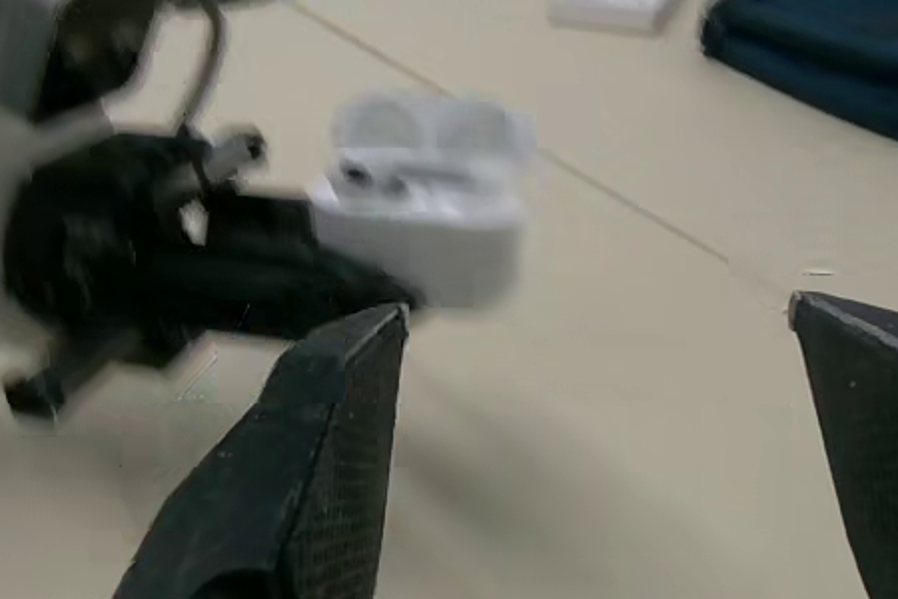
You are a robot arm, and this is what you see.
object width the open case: 0.055 m
